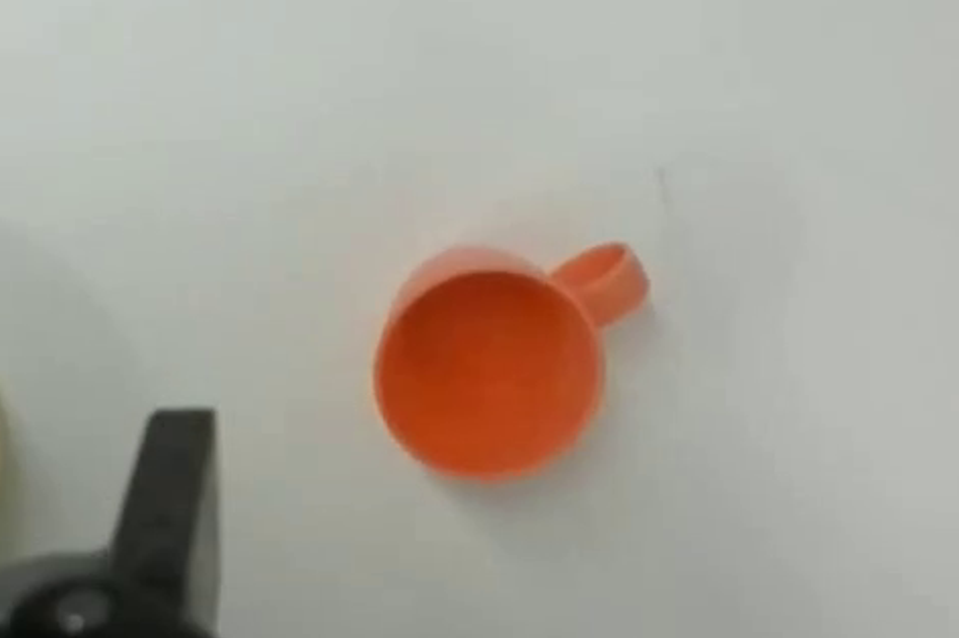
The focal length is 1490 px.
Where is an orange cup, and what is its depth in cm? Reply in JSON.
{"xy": [489, 373], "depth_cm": 41.6}
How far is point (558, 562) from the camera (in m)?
0.446
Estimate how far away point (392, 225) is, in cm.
41.4
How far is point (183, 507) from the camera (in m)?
0.133
